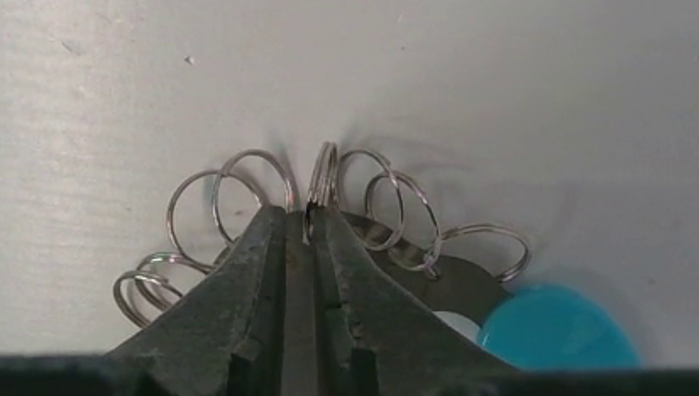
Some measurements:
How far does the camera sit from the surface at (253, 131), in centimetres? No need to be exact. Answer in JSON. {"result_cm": 17}
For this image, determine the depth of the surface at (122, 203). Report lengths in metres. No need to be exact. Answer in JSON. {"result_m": 0.17}
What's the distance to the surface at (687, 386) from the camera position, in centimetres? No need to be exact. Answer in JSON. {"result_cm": 4}
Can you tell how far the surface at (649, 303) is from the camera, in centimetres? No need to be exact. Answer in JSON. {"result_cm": 17}
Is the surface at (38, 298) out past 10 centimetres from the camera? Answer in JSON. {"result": true}
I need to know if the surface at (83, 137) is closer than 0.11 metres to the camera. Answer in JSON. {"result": false}
